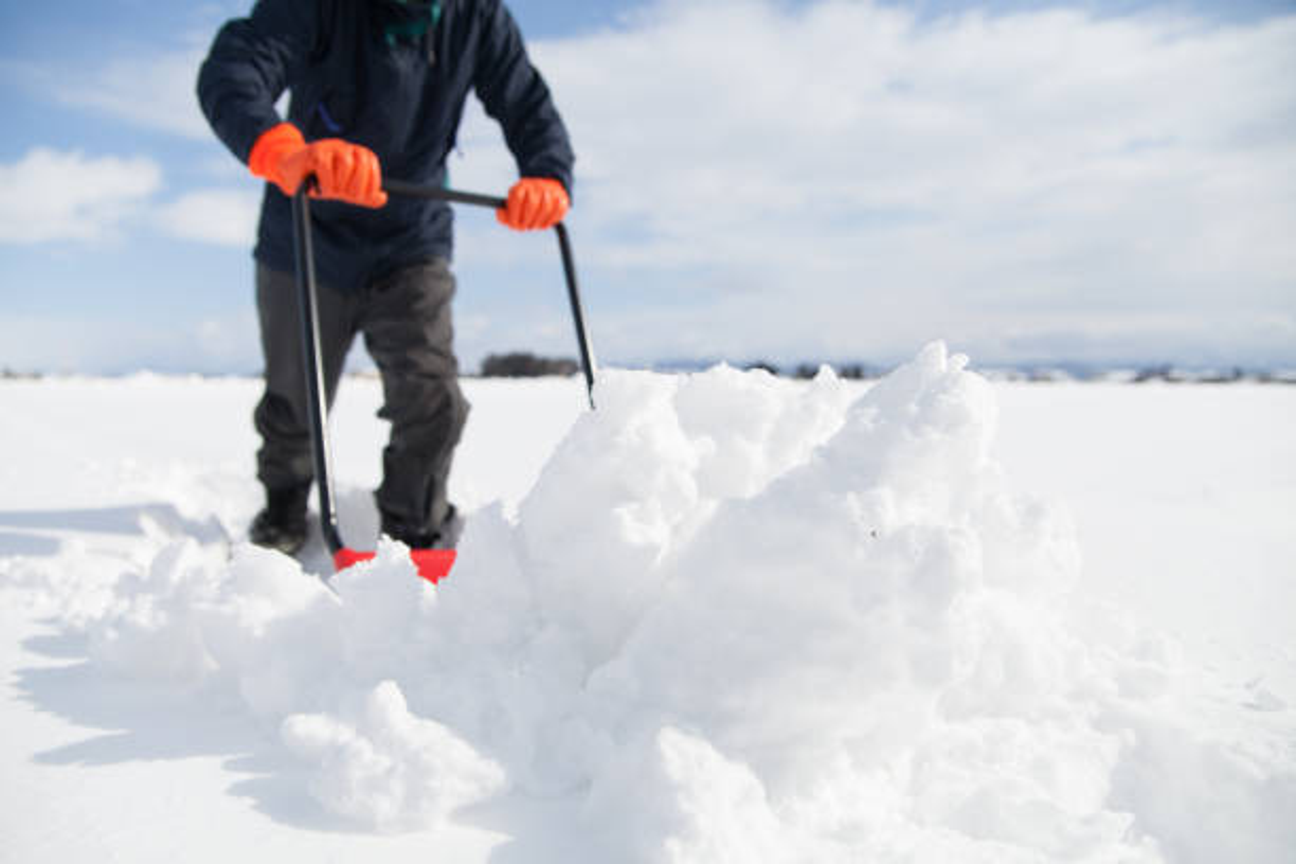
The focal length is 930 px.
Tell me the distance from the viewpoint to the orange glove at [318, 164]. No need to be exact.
175 cm.
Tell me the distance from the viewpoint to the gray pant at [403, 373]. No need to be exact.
226 cm.
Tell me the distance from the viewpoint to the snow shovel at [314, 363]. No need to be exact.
177 cm.
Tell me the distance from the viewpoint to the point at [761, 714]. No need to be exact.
94 cm.
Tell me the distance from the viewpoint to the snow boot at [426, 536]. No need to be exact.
229 cm.
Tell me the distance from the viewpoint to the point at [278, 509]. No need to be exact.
239 cm.
